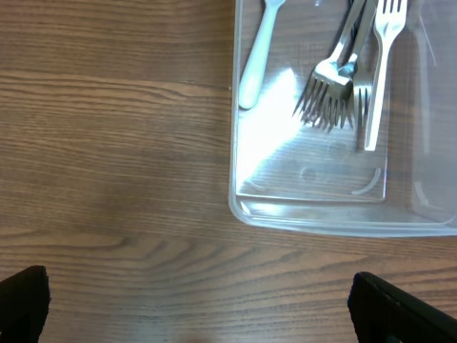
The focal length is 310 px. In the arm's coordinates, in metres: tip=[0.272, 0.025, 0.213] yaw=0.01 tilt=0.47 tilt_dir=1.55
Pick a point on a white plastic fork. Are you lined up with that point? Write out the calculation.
White plastic fork: at (391, 14)
Spot straight below the gripper: (197, 208)
Offset right in the image ≈ 0.192 m
Offset up in the image ≈ 0.194 m
Image right, in the arm's axes = (cos(yaw), sin(yaw)) = (cos(0.01), sin(0.01)) = (1.000, 0.010)
Image up, in the arm's axes = (-sin(yaw), cos(yaw)) = (-0.010, 1.000)
Move = offset right * image right + offset up * image up = 0.192 * (1.000, 0.010) + 0.194 * (-0.010, 1.000) = (0.190, 0.196) m
New position = tip + move = (0.272, 0.025) + (0.190, 0.196) = (0.462, 0.221) m
Length of the move = sqrt(0.190^2 + 0.196^2) = 0.273 m
Lined up (within 0.02 m)? 0.273 >= 0.02, so no
